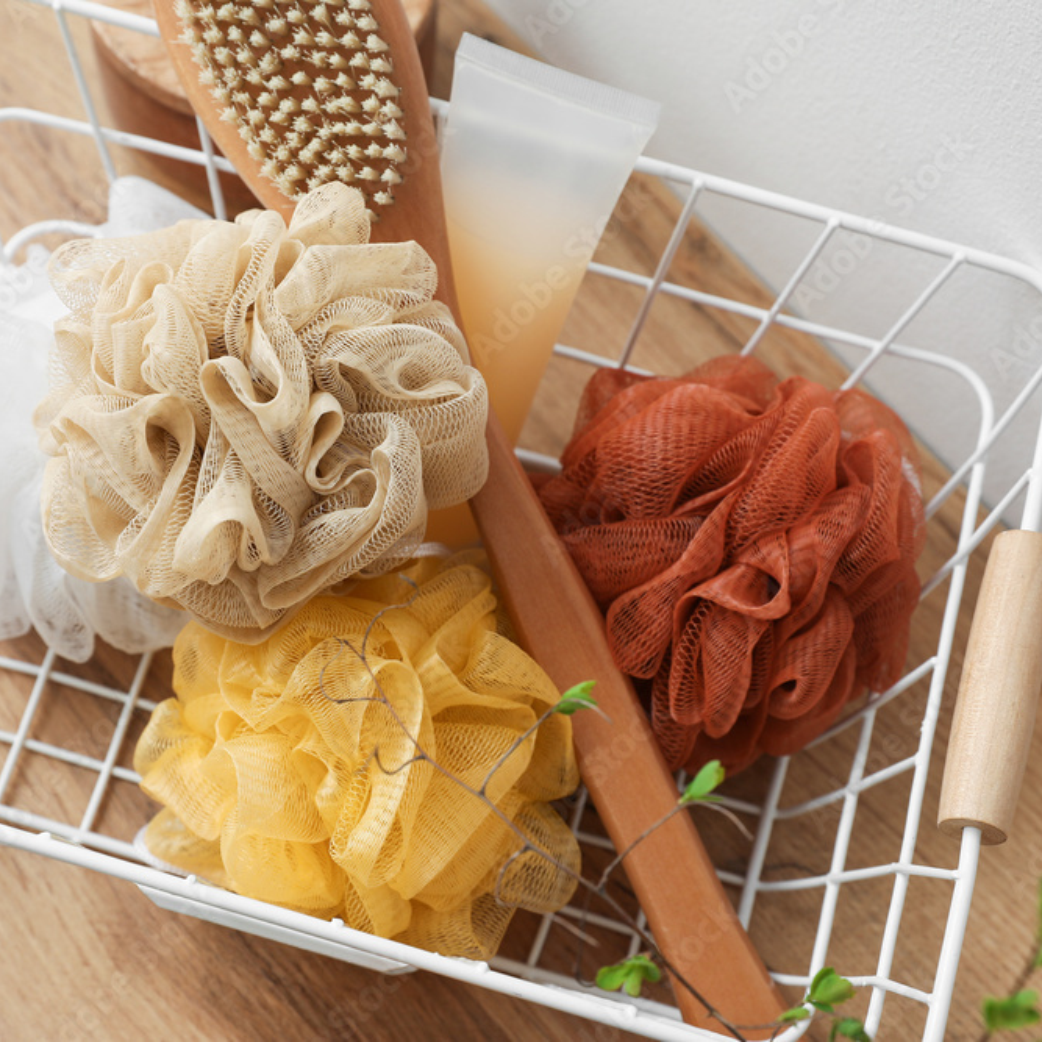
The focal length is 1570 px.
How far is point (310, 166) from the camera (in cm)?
40.2
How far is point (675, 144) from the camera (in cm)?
51.2
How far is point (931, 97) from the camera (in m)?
0.428
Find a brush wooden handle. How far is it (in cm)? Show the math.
Position in the image: (622, 753)
Endpoints: (491, 416), (744, 1020)
Size in the image = √((744 − 491)² + (1020 − 416)²) = 655 px
Physical size ≈ 16.6 cm
Depth = focal length × physical size ÷ size in the image = 1570 × 16.6 ÷ 655 = 39.8 cm
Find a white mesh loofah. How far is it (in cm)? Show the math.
Position in the image: (8, 464)
Endpoints: (13, 633), (36, 249)
Size in the image = √((36 − 13)² + (633 − 249)²) = 385 px
Physical size ≈ 10.8 cm
Depth = focal length × physical size ÷ size in the image = 1570 × 10.8 ÷ 385 = 44.0 cm
